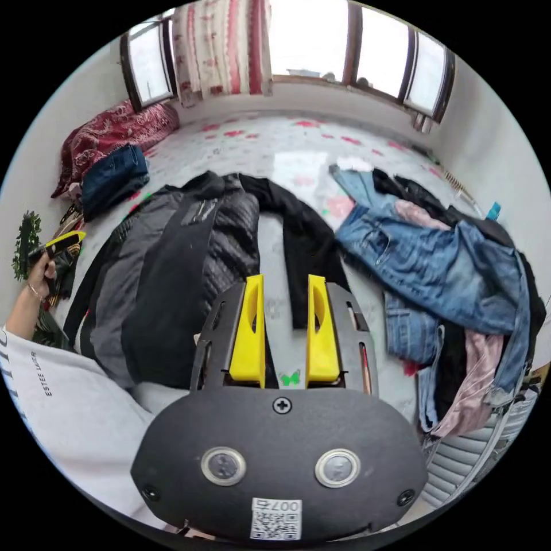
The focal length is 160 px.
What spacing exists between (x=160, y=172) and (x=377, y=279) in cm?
99.6

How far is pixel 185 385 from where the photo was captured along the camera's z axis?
222 millimetres

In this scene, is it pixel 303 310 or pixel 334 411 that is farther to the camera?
pixel 303 310

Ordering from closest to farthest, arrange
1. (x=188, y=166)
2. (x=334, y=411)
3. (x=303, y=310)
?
(x=334, y=411)
(x=303, y=310)
(x=188, y=166)

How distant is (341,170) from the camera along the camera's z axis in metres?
0.509

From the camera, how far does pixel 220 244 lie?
33.2 centimetres

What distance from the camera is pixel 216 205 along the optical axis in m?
0.398

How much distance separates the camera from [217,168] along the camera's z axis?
52.4 centimetres

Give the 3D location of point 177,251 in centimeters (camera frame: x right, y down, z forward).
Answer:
(-23.1, -6.9, 33.1)

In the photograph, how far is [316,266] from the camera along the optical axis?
322mm

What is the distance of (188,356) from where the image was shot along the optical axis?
0.237 meters

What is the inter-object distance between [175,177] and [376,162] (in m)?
0.959

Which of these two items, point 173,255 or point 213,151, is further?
point 213,151

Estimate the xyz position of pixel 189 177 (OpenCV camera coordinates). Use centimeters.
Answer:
(-34.9, -41.7, 51.1)

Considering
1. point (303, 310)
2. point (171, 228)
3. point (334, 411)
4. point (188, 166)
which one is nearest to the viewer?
point (334, 411)

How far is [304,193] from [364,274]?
294 millimetres

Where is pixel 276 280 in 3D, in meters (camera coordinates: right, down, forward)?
(-0.002, -0.003, 0.316)

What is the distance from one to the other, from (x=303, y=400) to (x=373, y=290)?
33.1cm

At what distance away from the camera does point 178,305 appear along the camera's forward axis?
27.5 cm

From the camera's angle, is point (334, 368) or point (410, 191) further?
point (410, 191)

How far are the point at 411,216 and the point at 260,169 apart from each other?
519 mm

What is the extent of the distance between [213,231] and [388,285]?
0.403 meters

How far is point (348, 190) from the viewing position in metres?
0.450
